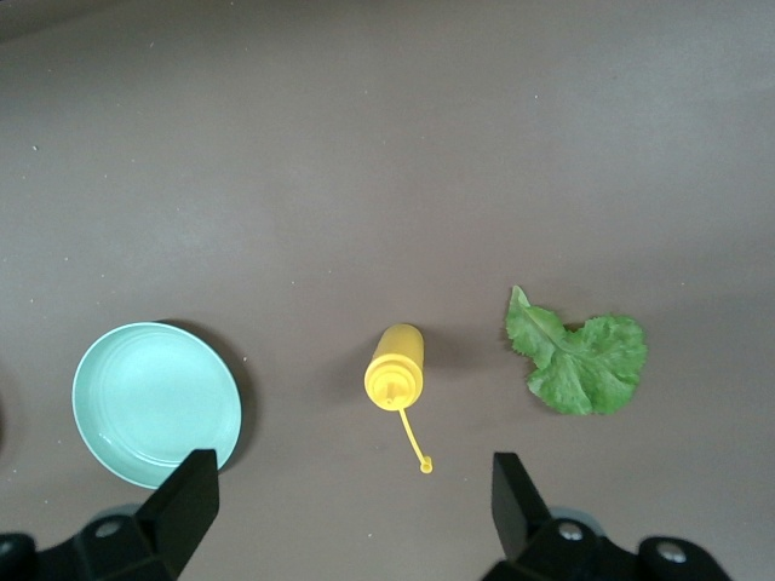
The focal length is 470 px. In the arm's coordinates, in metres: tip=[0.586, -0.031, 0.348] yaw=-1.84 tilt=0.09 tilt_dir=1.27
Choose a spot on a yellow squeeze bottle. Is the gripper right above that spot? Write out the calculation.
Yellow squeeze bottle: at (394, 374)
Going straight down, the gripper lands at: (407, 310)
Gap right in the picture ~ -0.004 m
Gap up in the picture ~ -0.027 m
Picture right, in the arm's axes = (cos(yaw), sin(yaw)) = (cos(-1.84), sin(-1.84)) = (-0.266, -0.964)
Picture up, in the arm's axes = (-sin(yaw), cos(yaw)) = (0.964, -0.266)
Move = gap right * picture right + gap up * picture up = -0.004 * (-0.266, -0.964) + (-0.027) * (0.964, -0.266) = (-0.025, 0.011) m
Target = tip + move = (0.586, -0.031) + (-0.025, 0.011) = (0.561, -0.020) m
Length of the move = sqrt((-0.025)**2 + 0.011**2) = 0.027 m
Lined up (within 0.02 m)? 0.027 >= 0.02, so no
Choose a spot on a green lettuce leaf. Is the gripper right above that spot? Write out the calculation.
Green lettuce leaf: at (587, 368)
Going straight down, the gripper lands at: (407, 310)
Gap right in the picture ~ 0.190 m
Gap up in the picture ~ -0.062 m
Picture right, in the arm's axes = (cos(yaw), sin(yaw)) = (cos(-1.84), sin(-1.84)) = (-0.266, -0.964)
Picture up, in the arm's axes = (-sin(yaw), cos(yaw)) = (0.964, -0.266)
Move = gap right * picture right + gap up * picture up = 0.190 * (-0.266, -0.964) + (-0.062) * (0.964, -0.266) = (-0.110, -0.167) m
Target = tip + move = (0.586, -0.031) + (-0.110, -0.167) = (0.476, -0.198) m
Length of the move = sqrt((-0.110)**2 + (-0.167)**2) = 0.200 m
Lined up (within 0.02 m)? 0.200 >= 0.02, so no
